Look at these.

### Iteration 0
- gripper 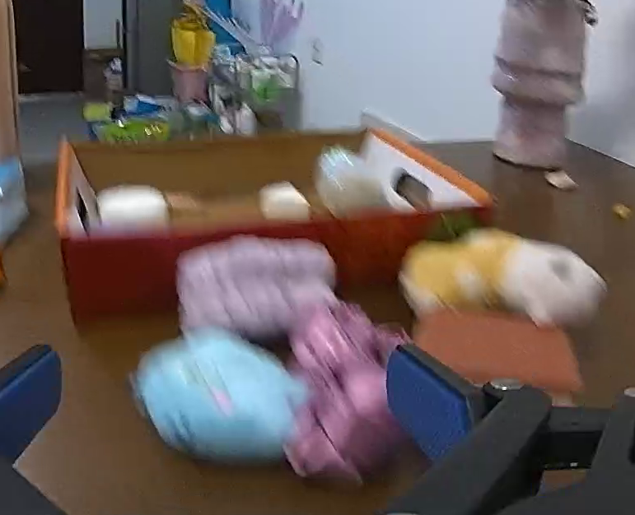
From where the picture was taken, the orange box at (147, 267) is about 38.9 cm away.
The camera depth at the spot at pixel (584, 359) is 40.3 cm.
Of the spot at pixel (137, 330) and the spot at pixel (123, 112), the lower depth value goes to the spot at pixel (137, 330).

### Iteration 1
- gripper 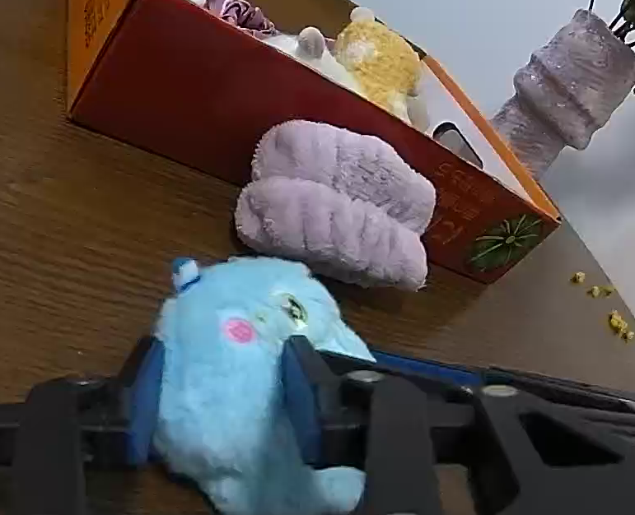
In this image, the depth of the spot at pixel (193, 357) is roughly 14.9 cm.
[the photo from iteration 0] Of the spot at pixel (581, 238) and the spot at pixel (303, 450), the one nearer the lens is the spot at pixel (303, 450).
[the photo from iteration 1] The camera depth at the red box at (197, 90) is 23.8 cm.
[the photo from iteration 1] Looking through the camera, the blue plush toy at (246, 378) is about 14.8 cm away.
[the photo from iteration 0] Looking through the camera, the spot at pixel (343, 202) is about 57.7 cm away.
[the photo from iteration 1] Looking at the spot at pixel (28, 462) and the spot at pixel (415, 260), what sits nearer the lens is the spot at pixel (28, 462).
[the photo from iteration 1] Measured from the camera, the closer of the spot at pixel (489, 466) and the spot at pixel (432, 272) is the spot at pixel (489, 466).
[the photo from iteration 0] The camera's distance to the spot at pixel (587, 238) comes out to 60.0 cm.
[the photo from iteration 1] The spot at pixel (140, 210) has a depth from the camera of 22.7 cm.
